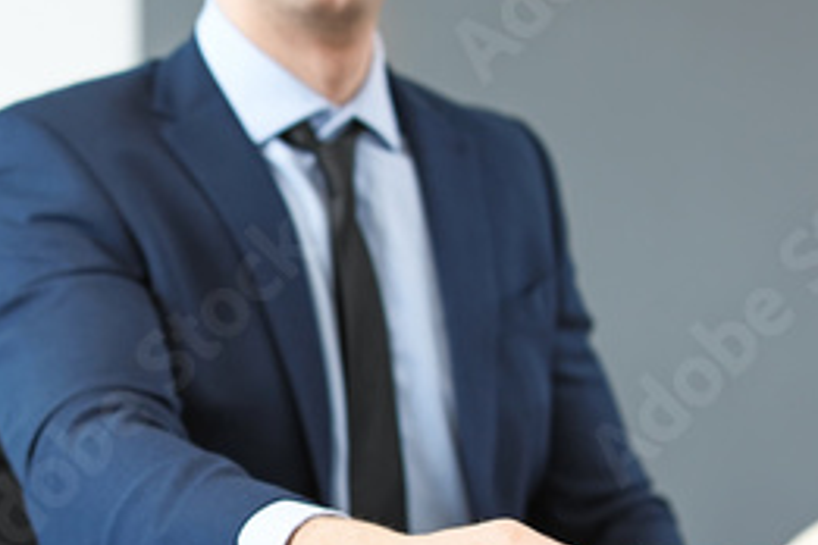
Give an estimate of the distance between the point at column 402, row 433 and the suit jacket sleeve at pixel column 92, row 393. Use cm.

around 31 cm

Quick one: depth of the suit jacket sleeve at pixel column 92, row 393? Use cm.

around 180 cm

If I'm looking through this camera, how far away is the navy blue suit jacket at pixel column 230, row 339? Use cm.

around 190 cm

camera to the suit jacket lapel at pixel column 252, row 230 distance pls
Use cm.

around 194 cm

From this vantage point, how far off is the point at column 195, row 305? Use cm.

around 190 cm

Estimate how far from the lens the point at column 402, row 433 is. Use cm.

around 197 cm

What's the distance to the point at column 609, row 487 from the camera position? Use cm.

around 207 cm

